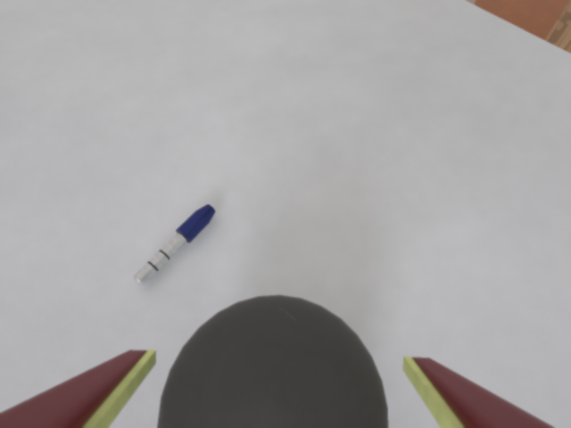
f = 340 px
Query: Which sits further from the lens, the ball @ [274, 371] or the plug @ [177, 242]?
Result: The plug sits farther back.
Query: Which sits further from the lens, the spot at pixel [266, 145] or the spot at pixel [168, 48]?
Result: The spot at pixel [168, 48] sits farther back.
Query: Which sits further from the lens, the spot at pixel [37, 205] or the spot at pixel [144, 316]?
Result: The spot at pixel [37, 205] sits farther back.
Query: Which sits further from the lens, the spot at pixel [19, 42] or the spot at pixel [107, 246]?
Result: The spot at pixel [19, 42] sits farther back.
